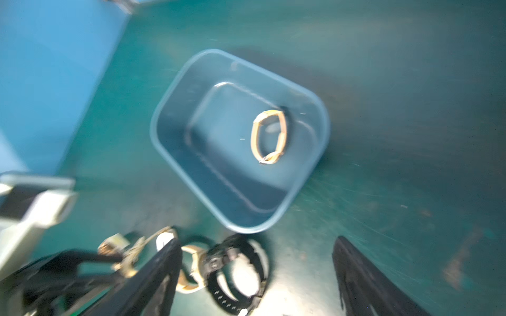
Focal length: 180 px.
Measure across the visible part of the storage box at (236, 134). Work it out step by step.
Physical size ≈ 17.2 cm
Edges: (196, 196), (276, 74)
Apparent size = sqrt((276 - 196)^2 + (196 - 74)^2) = 146 px
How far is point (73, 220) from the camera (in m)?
0.41
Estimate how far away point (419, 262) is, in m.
0.17
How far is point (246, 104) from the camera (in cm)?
29.8
